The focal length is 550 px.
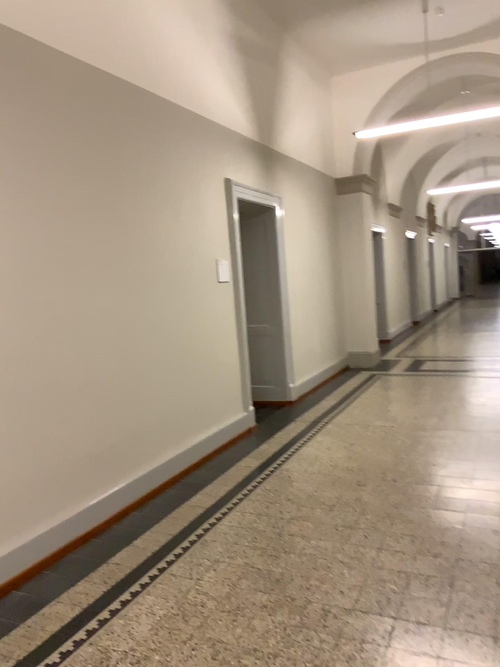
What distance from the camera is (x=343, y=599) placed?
2.57m

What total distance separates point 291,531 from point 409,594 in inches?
33.4

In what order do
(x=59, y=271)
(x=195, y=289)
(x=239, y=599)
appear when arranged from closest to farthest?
(x=239, y=599)
(x=59, y=271)
(x=195, y=289)

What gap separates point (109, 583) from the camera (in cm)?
281

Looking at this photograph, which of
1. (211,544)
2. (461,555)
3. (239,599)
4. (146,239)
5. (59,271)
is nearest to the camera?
(239,599)

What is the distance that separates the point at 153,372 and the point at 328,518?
5.60 feet

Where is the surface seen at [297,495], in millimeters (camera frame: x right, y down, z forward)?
(329, 1156, 3787)

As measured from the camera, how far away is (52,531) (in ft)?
10.5

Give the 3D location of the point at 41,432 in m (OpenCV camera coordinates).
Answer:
(-1.20, 0.62, 3.21)

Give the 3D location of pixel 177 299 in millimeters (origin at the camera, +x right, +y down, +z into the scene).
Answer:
(-594, -220, 4578)

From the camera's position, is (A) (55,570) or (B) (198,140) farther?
(B) (198,140)

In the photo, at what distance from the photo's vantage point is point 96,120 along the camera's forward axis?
3738 mm

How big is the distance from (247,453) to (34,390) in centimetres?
216

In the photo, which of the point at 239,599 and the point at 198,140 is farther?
the point at 198,140

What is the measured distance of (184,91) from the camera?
484 cm

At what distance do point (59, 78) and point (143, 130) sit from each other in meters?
0.89

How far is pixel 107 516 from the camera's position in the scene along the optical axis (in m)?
3.59

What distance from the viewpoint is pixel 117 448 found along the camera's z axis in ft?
12.6

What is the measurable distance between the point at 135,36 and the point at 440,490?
13.0ft

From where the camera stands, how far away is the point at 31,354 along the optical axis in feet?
10.3

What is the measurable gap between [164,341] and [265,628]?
95.9 inches

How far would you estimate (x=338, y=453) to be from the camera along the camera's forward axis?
4.57 metres

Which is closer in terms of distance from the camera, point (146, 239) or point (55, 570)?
point (55, 570)
